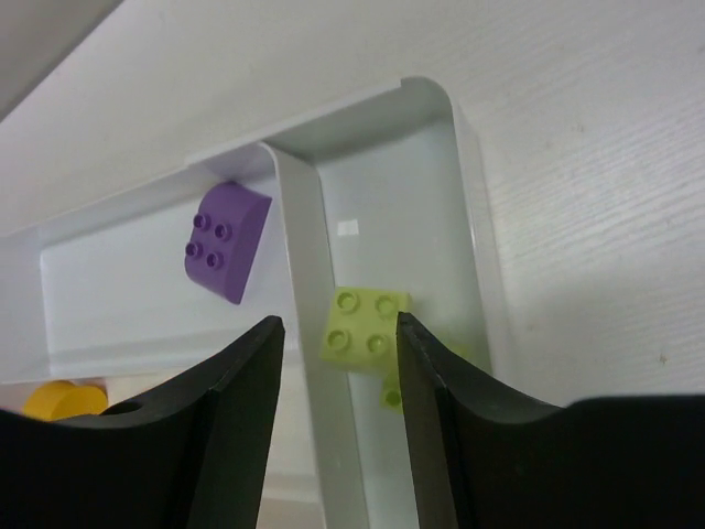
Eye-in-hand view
<question>Please say whether the purple lego at (228, 220) is too wide for gripper fingers that open to 6 cm. Yes or no?</question>
<answer>no</answer>
<question>Would the purple lego at (228, 220) have to shift to the right or to the left to be centred horizontally in the shot?</question>
<answer>right</answer>
<question>In the wrist camera image, which vertical direction is the square lime brick at (360, 331) from the purple lego at (228, 220)? Reply with down or up.</question>
<answer>down</answer>
<question>Given that the square lime brick at (360, 331) won't move, must the purple lego at (228, 220) go left or right to reach it?</question>
<answer>right</answer>
